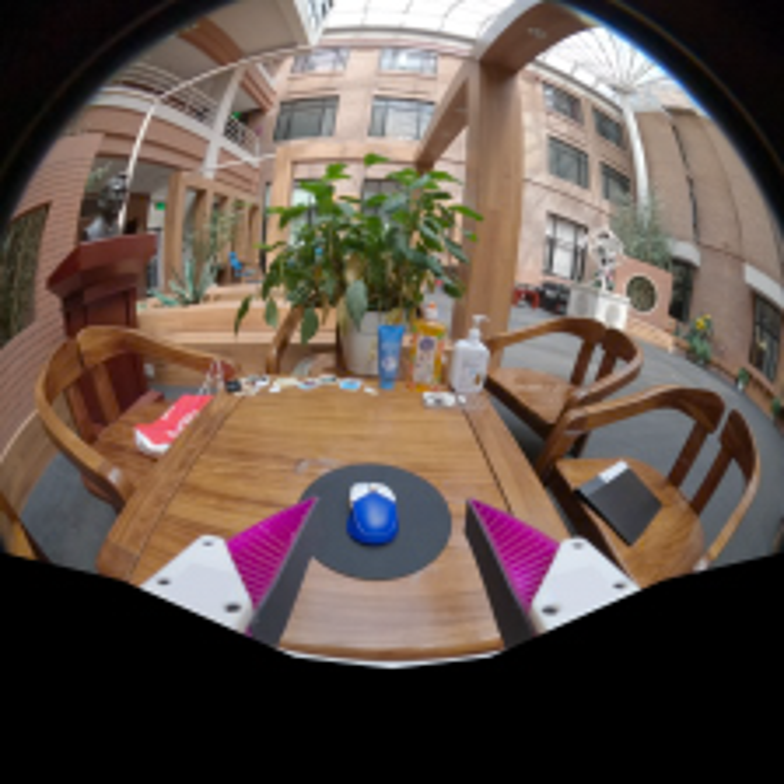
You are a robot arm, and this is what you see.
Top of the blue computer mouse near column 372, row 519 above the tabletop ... 4.2 centimeters
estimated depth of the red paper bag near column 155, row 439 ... 63.1 centimeters
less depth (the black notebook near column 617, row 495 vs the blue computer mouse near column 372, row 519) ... The blue computer mouse
